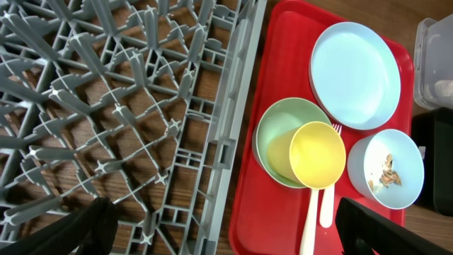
Say whether the red tray seen at 271,205 appears up or down from the yellow cup seen at 307,151 in the image.
down

Should the yellow cup seen at 307,151 go left or right, in this view, to end up in line with the gripper?
left

Please state whether the thin white utensil seen at 326,213 is down or up from the yellow cup seen at 307,151 in the image frame.
down

